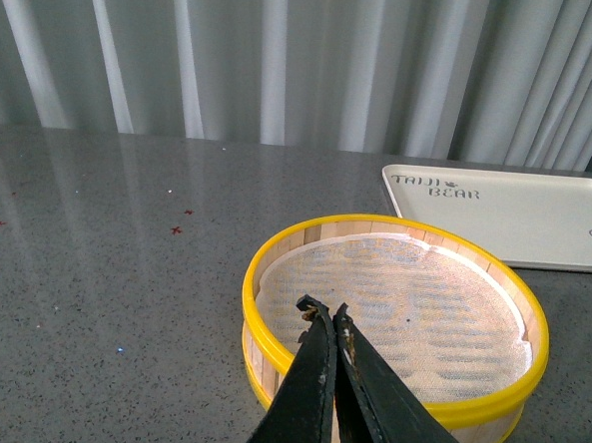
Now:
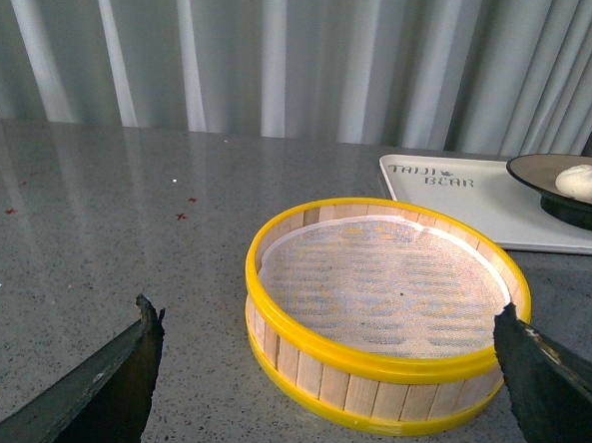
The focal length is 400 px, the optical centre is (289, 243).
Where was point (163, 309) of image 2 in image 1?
[154, 334]
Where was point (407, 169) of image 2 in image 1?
[411, 179]
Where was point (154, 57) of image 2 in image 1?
[150, 62]
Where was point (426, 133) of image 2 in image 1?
[430, 141]
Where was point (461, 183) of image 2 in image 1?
[466, 194]
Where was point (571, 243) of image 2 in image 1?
[582, 261]
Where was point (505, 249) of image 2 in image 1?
[515, 269]
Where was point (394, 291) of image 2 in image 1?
[400, 317]
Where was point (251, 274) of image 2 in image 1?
[247, 301]
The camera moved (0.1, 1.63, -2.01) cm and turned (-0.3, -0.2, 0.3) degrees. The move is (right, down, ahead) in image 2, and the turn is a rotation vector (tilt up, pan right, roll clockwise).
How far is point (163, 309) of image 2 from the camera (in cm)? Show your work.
Same point in image 1: (154, 334)
Lens distortion: small
Corrected for the turn = (154, 334) rotated by (0.3, 0.2, -0.3) degrees = (156, 332)
Shift in y = 332 − 309 = 23 px
Pixels from centre = 332 − 243 = 89 px
Depth = (focal length × move down − pixels from centre × move ahead) / shift = (400 × 1.63 − 89 × (-2.01)) / 23 = (652 − (-178.89)) / 23 = 830.89 / 23 = 36.1 cm
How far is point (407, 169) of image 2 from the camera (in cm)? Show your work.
Same point in image 1: (411, 179)
Lens distortion: small
Corrected for the turn = (411, 179) rotated by (0.3, 0.2, -0.3) degrees = (412, 176)
Shift in y = 176 − 169 = 7 px, too small to triangulate
Depth ≈ 67.0 cm
